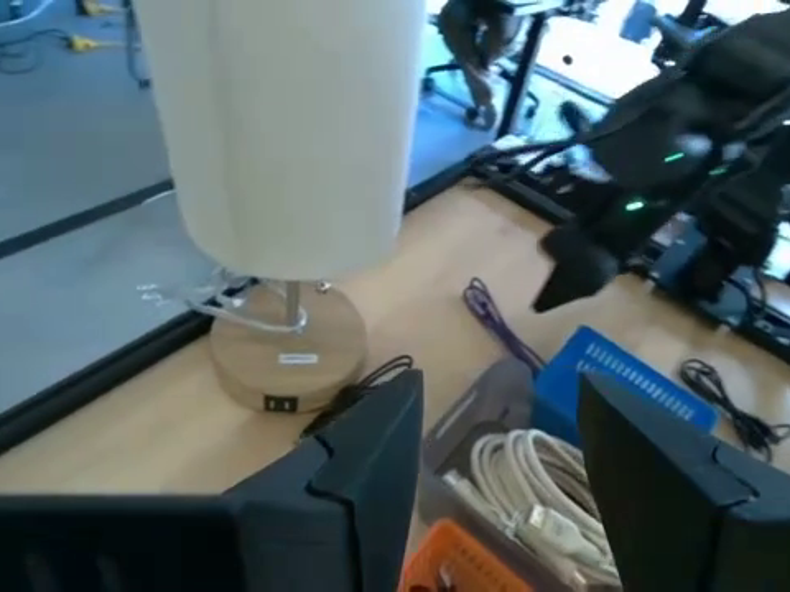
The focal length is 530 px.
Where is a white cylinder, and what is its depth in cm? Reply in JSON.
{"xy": [285, 74], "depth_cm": 25.2}
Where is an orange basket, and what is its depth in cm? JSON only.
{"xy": [450, 551], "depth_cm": 36.6}
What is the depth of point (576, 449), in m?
0.462
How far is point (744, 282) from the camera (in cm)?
71.9
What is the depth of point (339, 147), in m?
0.290
